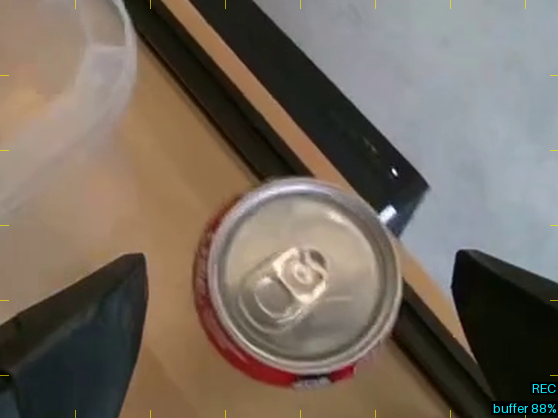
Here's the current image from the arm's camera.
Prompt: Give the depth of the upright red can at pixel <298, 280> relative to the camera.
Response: 14 cm

